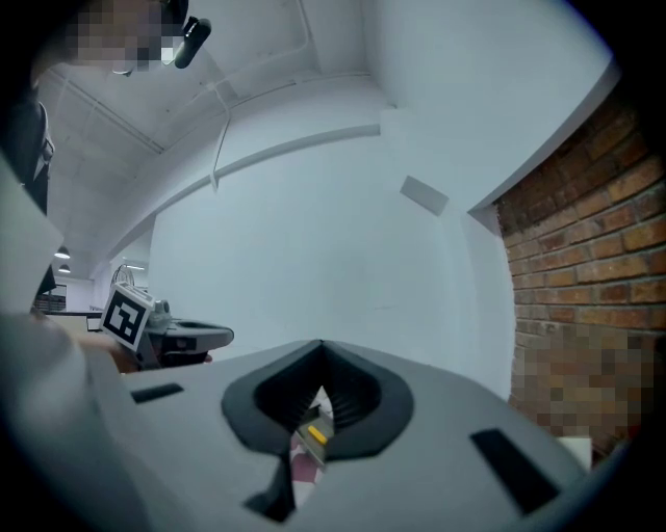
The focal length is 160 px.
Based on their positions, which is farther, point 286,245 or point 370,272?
point 286,245

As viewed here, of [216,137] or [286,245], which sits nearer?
[286,245]

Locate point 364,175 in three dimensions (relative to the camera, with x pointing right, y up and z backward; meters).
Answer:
(0.182, 0.485, -0.774)

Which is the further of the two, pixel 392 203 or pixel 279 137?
pixel 279 137

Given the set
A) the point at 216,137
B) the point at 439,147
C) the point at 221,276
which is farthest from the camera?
the point at 216,137

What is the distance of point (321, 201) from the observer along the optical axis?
2.590 feet

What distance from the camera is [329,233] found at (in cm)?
75.4

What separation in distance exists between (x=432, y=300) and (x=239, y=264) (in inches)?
39.32

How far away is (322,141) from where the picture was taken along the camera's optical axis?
2.820 ft

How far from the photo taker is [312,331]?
27.32 inches

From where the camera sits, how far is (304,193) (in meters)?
0.814

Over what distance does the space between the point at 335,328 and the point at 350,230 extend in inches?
18.32

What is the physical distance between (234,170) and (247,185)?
238 millimetres

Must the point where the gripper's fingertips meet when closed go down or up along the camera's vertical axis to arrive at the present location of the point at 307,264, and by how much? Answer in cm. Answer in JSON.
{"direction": "up", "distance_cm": 5.3}

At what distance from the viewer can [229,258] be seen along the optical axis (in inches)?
32.80

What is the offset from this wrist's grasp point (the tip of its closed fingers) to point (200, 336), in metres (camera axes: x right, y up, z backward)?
(-0.175, -0.047, -0.064)

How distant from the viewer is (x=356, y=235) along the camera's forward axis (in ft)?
2.397

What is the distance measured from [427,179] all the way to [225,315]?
48.70 inches

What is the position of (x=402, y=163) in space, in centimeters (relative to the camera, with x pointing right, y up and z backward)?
(33.1, 47.0, -62.2)

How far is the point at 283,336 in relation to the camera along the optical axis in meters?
0.713

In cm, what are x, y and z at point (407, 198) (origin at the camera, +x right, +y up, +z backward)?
(38.6, 33.2, -71.7)

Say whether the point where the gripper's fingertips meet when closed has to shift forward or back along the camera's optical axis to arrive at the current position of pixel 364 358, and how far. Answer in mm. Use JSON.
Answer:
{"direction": "back", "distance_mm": 30}

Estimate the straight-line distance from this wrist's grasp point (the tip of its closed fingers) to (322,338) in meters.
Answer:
0.645

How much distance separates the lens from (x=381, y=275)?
68.3 centimetres

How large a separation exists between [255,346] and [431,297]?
0.900 metres

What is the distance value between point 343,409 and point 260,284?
790mm

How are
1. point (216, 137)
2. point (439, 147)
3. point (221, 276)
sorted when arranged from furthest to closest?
point (216, 137) > point (221, 276) > point (439, 147)
